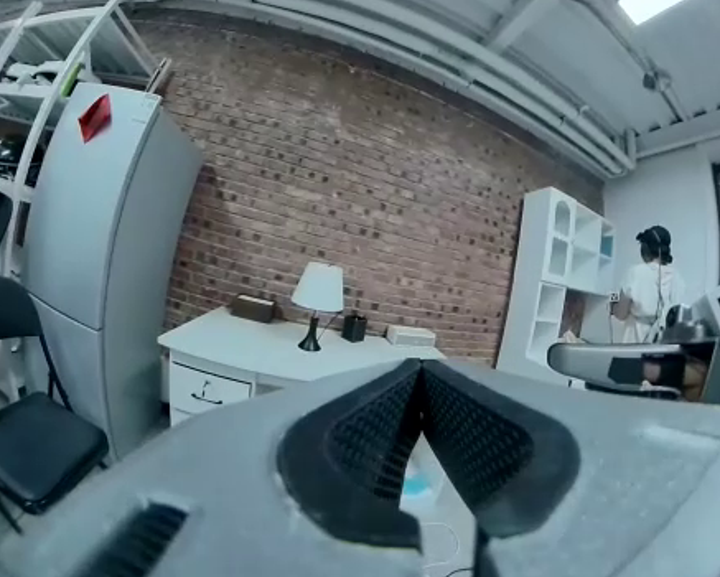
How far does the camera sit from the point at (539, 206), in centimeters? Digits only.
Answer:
134
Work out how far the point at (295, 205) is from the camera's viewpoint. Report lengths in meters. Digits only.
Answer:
1.34
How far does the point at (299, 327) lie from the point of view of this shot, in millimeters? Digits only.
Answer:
1365
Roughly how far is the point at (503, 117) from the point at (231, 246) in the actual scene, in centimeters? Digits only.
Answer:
213
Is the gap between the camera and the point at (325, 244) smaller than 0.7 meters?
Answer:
No.
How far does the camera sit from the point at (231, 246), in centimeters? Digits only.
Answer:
132
